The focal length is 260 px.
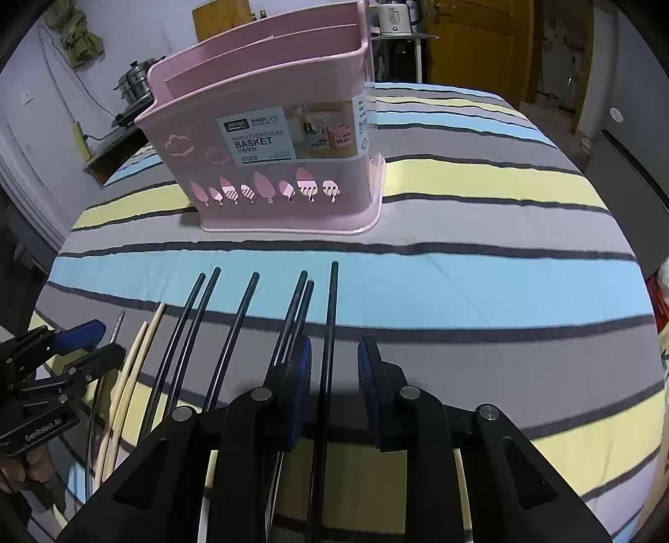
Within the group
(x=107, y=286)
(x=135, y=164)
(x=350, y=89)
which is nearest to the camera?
(x=350, y=89)

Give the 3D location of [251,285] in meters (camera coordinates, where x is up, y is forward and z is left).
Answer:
(-0.008, 0.153, 0.050)

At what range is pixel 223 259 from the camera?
0.168 meters

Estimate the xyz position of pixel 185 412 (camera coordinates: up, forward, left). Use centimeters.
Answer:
(-4.3, 6.2, 4.6)

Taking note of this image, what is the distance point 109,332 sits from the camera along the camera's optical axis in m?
0.152

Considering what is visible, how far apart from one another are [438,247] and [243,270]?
0.121 m

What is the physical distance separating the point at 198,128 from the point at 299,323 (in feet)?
0.402

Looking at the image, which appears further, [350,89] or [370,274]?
[370,274]

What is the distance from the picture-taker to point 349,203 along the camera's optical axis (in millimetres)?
154

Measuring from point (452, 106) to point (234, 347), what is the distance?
1.192 feet

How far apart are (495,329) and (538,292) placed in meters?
0.039

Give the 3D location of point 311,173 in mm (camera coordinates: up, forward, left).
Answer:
(54, 137, 13)

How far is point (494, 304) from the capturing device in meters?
0.119

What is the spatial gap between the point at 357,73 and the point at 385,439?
134 millimetres

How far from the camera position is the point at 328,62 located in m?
0.081

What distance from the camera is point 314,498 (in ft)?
0.277

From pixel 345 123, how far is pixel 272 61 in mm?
69

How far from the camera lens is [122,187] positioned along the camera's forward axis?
29.8 centimetres

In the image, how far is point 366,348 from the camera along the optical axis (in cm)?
10.6

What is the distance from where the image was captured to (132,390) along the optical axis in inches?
4.85

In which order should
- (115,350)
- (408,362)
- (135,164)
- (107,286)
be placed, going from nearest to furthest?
(408,362), (115,350), (107,286), (135,164)

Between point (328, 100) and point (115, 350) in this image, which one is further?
point (115, 350)

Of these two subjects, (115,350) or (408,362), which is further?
(115,350)
